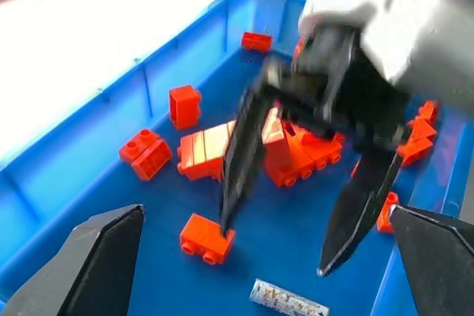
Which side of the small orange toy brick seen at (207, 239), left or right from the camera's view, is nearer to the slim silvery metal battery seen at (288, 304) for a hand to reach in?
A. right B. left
A
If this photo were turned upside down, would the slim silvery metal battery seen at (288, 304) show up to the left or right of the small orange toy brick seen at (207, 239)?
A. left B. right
A
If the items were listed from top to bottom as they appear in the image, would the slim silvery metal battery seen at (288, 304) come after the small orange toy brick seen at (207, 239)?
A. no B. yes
B
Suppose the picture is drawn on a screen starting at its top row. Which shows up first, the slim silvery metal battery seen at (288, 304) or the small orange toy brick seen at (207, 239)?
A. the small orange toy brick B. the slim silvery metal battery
A
